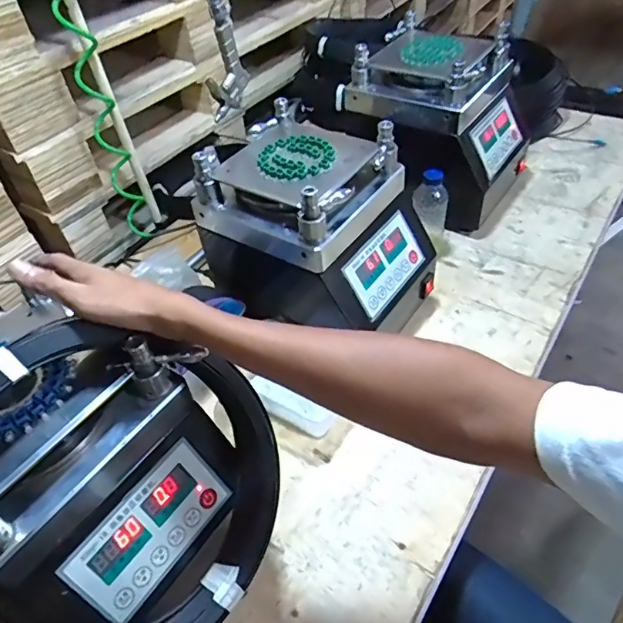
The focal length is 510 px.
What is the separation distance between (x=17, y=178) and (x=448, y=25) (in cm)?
209.8

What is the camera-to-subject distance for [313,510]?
62.9 cm

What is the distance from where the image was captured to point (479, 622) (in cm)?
62.0

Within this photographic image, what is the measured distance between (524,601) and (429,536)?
0.165 meters

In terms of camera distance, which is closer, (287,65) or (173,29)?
(173,29)

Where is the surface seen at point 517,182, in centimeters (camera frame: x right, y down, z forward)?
(42.4, -26.6, 105.9)

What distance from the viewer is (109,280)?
434 mm

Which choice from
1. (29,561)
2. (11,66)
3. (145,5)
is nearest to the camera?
(29,561)

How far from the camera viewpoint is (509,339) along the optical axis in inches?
31.48

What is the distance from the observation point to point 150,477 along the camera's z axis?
481mm

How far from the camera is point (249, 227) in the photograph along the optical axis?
66.6 cm

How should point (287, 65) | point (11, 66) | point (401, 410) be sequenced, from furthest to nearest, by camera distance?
point (287, 65), point (11, 66), point (401, 410)

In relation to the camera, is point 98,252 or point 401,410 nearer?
point 401,410

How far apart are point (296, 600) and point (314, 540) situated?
66 millimetres

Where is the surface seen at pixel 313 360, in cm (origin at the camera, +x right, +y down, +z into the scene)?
(0.2, 3.6, 37.4)

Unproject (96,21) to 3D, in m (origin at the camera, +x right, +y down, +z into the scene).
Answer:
(-0.461, -0.622, 1.077)

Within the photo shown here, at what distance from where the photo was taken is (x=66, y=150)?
0.941 meters

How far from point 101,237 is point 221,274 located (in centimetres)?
42.2

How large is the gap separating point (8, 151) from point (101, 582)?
76.4 centimetres

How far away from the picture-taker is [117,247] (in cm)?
109.9

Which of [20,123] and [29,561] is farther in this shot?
[20,123]

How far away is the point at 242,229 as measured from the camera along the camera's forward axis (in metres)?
0.678

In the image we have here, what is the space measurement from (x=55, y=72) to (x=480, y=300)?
0.833 m
